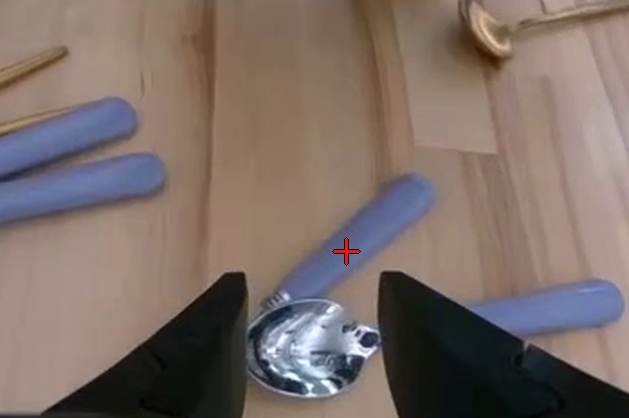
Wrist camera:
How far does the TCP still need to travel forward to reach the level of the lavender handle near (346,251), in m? 0.114
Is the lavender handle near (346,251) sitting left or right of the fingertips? right
